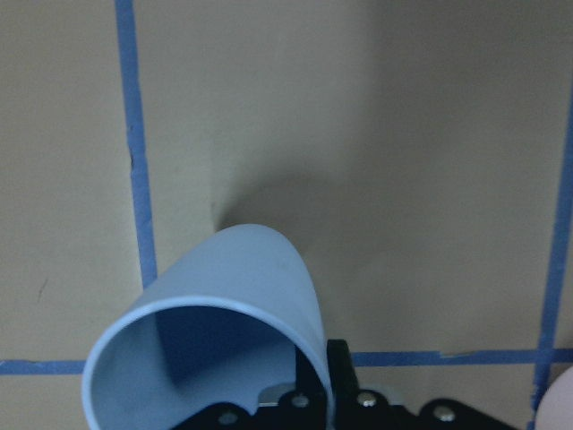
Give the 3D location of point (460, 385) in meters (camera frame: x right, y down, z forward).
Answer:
(0.106, 0.104, 0.255)

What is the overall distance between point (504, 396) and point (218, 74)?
0.254 m

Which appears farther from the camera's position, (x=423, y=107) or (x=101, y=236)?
(x=101, y=236)

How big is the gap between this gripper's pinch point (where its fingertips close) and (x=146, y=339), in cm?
7.1

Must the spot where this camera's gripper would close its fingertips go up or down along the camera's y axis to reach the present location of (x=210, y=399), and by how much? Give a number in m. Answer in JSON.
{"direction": "down", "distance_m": 0.021}

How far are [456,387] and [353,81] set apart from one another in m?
0.193

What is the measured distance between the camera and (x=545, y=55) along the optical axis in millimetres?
208

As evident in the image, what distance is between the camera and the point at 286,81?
0.215m

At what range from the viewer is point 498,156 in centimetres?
22.1

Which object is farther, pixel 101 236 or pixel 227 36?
pixel 101 236

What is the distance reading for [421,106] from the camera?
0.216 metres

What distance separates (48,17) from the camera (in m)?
0.209

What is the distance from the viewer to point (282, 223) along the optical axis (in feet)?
0.765

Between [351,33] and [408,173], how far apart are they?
7.8cm

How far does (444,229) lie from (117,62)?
196 millimetres

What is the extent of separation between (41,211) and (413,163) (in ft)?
0.684

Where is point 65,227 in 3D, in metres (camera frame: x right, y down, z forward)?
(-0.127, 0.006, 0.237)

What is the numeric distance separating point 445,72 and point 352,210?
0.085 meters

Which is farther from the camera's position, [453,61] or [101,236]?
[101,236]

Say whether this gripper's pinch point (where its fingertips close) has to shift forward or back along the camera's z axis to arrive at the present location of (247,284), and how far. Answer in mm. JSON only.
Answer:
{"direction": "back", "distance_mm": 25}

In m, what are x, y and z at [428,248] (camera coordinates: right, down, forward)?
(0.079, 0.018, 0.235)

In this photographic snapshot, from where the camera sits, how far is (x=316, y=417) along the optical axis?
10.6cm

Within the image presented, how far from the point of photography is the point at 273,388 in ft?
0.424

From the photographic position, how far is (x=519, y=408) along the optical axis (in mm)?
258

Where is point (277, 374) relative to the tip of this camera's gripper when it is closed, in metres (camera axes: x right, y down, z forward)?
(-0.017, 0.013, 0.026)
